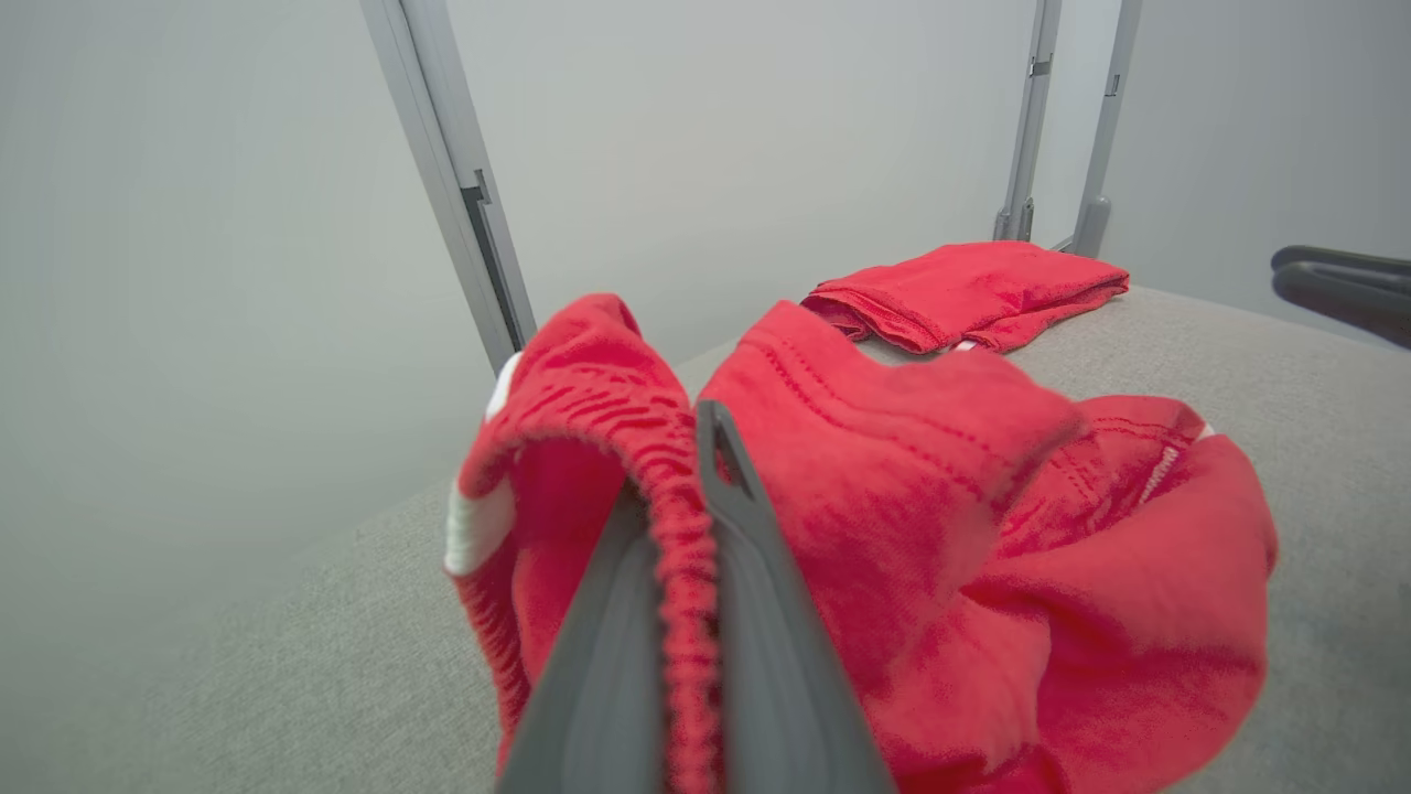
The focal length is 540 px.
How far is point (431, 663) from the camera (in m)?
0.229
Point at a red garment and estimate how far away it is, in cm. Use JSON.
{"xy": [982, 293], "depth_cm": 41.4}
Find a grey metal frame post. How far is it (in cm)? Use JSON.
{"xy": [419, 53], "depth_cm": 47.8}
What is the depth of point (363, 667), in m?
0.231
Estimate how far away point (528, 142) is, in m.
0.557
